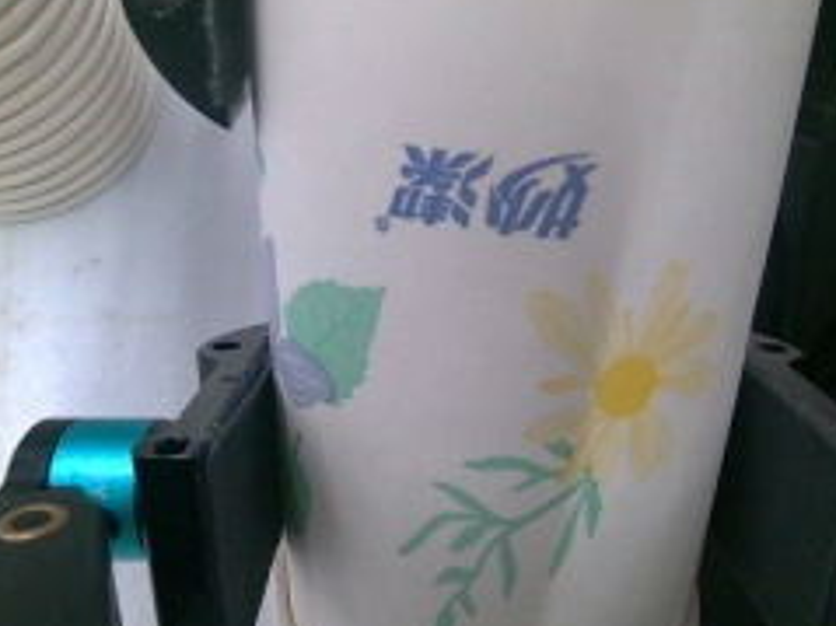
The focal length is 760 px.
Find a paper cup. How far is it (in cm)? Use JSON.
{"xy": [529, 103], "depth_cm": 5.2}
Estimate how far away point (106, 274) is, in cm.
18.8
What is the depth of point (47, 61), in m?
0.153
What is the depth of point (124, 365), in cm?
18.2
